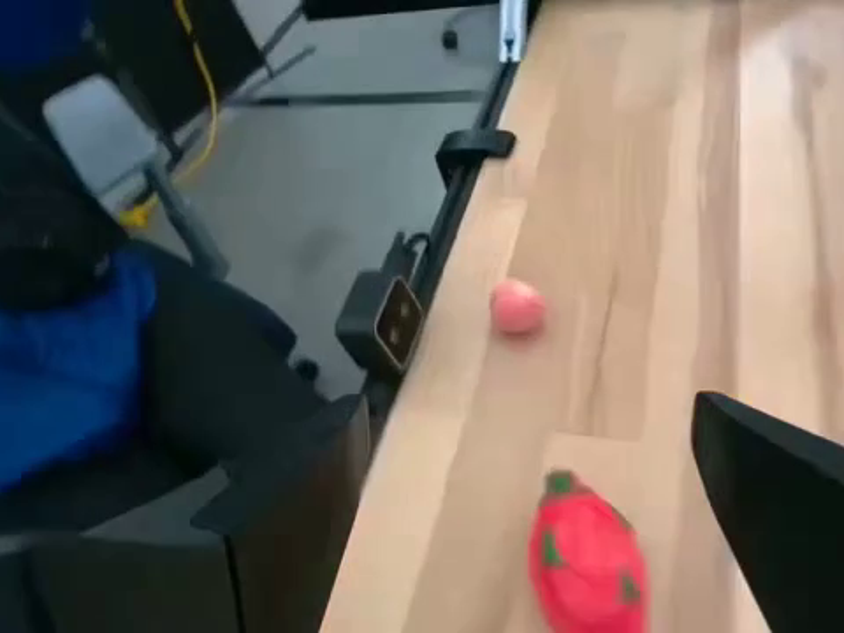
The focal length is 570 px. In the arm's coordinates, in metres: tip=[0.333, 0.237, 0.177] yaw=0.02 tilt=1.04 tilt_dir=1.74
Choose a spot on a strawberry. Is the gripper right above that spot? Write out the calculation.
Strawberry: at (588, 563)
Going straight down, the gripper lands at: (589, 586)
Gap right in the image ≈ 0.001 m
Gap up in the image ≈ 0.008 m
Image right, in the arm's axes = (cos(yaw), sin(yaw)) = (cos(0.02), sin(0.02)) = (1.000, 0.020)
Image up, in the arm's axes = (-sin(yaw), cos(yaw)) = (-0.020, 1.000)
Move = gap right × image right + gap up × image up = 0.001 × (1.000, 0.020) + 0.008 × (-0.020, 1.000) = (0.001, 0.008) m
Goal = tip + move = (0.333, 0.237) + (0.001, 0.008) = (0.334, 0.245) m
Length of the move = √(0.001² + 0.008²) = 0.008 m
Lined up (within 0.02 m)? 0.008 < 0.02, so yes
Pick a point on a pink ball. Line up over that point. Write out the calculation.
Pink ball: at (517, 306)
Going straight down, the gripper lands at: (589, 586)
Gap right in the image ≈ -0.024 m
Gap up in the image ≈ 0.155 m
Image right, in the arm's axes = (cos(yaw), sin(yaw)) = (cos(0.02), sin(0.02)) = (1.000, 0.020)
Image up, in the arm's axes = (-sin(yaw), cos(yaw)) = (-0.020, 1.000)
Move = gap right × image right + gap up × image up = -0.024 × (1.000, 0.020) + 0.155 × (-0.020, 1.000) = (-0.027, 0.155) m
Goal = tip + move = (0.333, 0.237) + (-0.027, 0.155) = (0.306, 0.392) m
Length of the move = √((-0.027)² + 0.155²) = 0.157 m
Lined up before the move (within 0.02 m)? 0.157 ≥ 0.02, so no
